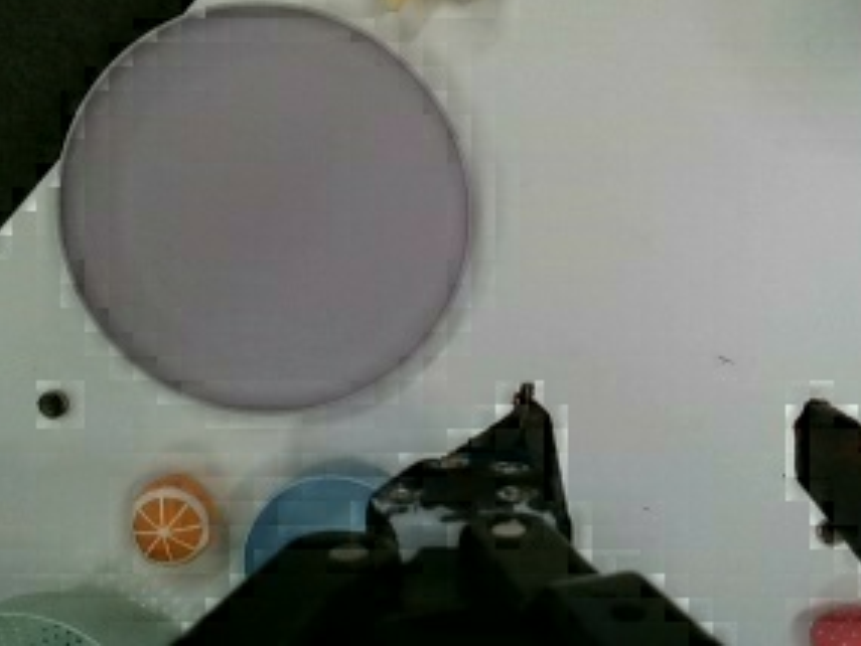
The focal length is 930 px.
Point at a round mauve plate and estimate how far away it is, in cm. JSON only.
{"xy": [264, 203], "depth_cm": 51.9}
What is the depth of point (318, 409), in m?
0.53
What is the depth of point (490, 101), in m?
0.53
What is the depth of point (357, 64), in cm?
52.1
